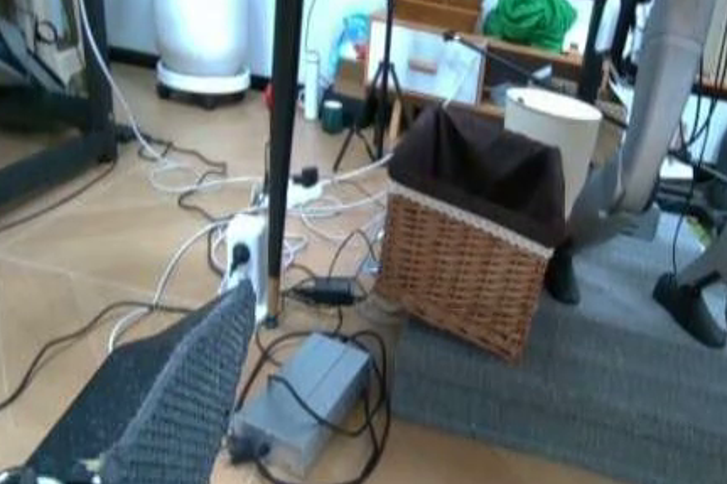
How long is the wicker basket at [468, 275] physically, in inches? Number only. 11.3
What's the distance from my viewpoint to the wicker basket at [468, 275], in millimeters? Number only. 989
